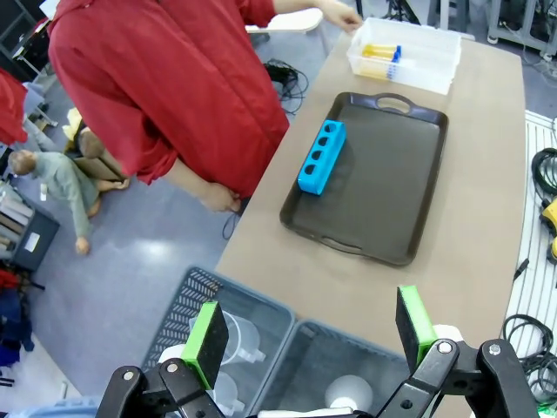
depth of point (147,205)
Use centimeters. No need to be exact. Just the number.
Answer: 205
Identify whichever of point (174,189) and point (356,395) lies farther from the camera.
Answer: point (174,189)
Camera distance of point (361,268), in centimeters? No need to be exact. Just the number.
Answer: 60
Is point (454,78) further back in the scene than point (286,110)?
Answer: No.
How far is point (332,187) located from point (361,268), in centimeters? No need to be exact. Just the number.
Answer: 19
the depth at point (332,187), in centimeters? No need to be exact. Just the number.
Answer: 68
